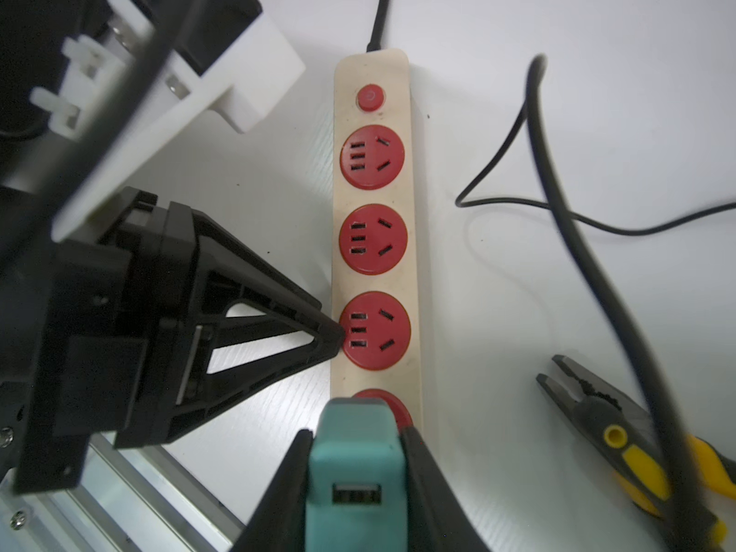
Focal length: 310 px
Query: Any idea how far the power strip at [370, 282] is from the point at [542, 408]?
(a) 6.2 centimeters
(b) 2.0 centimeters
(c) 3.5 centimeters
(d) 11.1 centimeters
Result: d
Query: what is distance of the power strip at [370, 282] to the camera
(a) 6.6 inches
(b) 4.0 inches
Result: a
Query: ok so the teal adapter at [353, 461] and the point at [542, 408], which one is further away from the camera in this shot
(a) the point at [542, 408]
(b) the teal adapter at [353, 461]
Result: a
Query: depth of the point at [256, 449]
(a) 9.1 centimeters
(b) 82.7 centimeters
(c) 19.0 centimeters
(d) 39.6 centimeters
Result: c
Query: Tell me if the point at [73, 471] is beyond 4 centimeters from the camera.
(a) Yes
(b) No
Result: a
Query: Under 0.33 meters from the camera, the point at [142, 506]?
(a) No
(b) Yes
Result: b
